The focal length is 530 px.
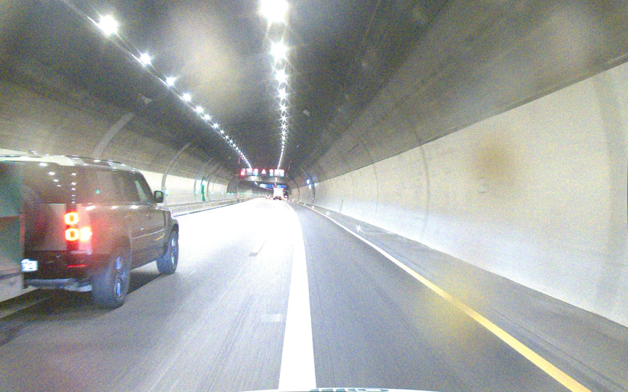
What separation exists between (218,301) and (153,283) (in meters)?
1.76

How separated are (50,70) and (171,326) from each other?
1901 centimetres

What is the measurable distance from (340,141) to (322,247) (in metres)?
19.4

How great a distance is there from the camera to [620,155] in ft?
22.3

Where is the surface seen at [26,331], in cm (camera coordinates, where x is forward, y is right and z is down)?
(581, -323, 146)

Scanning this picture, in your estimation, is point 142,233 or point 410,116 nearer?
point 142,233

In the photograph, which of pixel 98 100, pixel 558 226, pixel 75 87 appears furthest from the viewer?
pixel 98 100

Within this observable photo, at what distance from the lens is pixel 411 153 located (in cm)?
1846

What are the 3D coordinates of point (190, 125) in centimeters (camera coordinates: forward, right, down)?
(4551, -1109, -550)

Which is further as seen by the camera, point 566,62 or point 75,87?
point 75,87

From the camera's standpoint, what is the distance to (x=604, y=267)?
23.0 ft

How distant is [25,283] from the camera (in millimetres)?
5164

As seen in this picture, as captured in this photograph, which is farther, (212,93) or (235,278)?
(212,93)

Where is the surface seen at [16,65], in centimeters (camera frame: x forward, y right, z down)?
(1944, -1114, -447)

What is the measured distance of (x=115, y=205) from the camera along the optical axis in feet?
25.2

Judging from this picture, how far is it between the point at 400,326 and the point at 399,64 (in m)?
9.53

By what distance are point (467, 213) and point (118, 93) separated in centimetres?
2189

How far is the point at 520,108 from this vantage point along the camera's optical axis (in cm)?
927

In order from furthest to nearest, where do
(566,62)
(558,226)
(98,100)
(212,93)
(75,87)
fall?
(212,93) > (98,100) > (75,87) > (558,226) > (566,62)

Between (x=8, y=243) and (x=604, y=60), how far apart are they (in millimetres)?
7058

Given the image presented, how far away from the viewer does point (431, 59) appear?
1209cm

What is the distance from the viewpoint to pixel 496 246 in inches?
424

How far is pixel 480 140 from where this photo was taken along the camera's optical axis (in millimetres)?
11592
